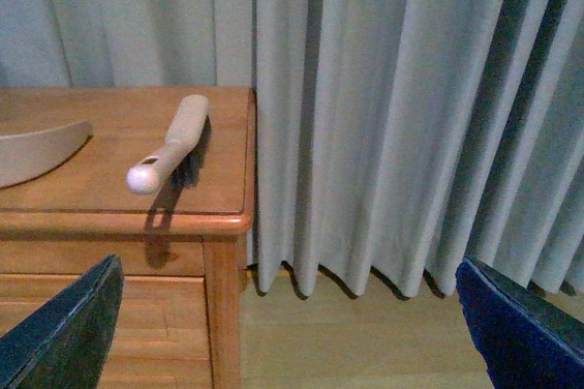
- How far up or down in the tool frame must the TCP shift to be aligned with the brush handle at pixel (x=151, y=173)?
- 8.5 centimeters down
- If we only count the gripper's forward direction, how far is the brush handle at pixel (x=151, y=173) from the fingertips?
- About 20.0 centimeters
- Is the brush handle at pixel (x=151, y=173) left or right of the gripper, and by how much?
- 8.7 centimeters left
